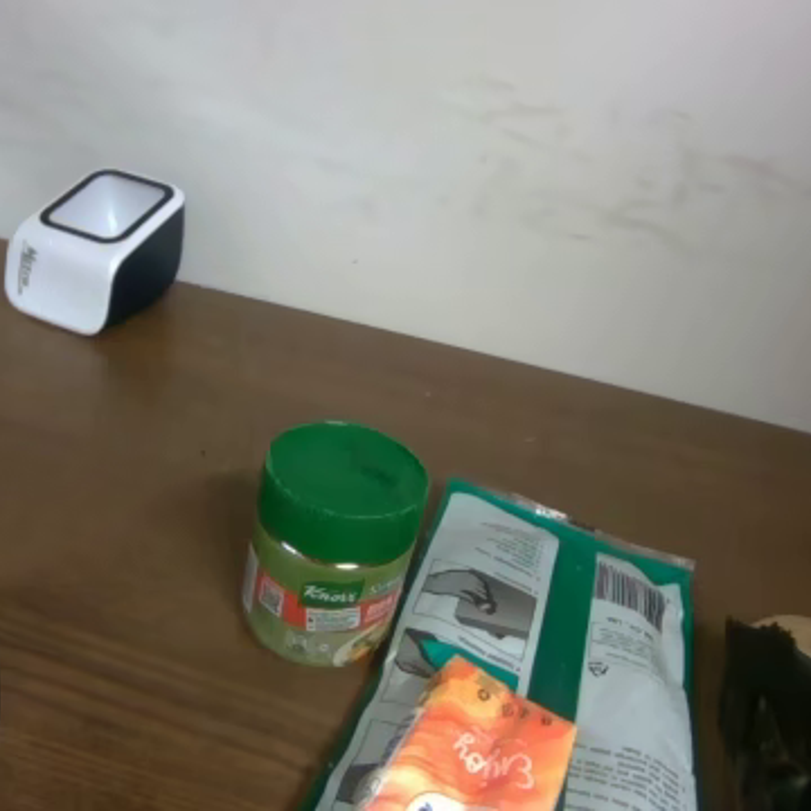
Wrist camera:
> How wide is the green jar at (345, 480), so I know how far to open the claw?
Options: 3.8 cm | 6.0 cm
6.0 cm
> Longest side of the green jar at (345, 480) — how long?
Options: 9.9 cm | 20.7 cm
9.9 cm
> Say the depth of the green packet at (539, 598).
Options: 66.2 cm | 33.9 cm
33.9 cm
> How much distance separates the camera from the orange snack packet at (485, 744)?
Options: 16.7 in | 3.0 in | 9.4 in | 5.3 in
9.4 in
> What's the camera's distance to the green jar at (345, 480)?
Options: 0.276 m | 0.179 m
0.276 m
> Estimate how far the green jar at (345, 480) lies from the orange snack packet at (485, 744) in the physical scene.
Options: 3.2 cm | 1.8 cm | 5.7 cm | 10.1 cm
10.1 cm
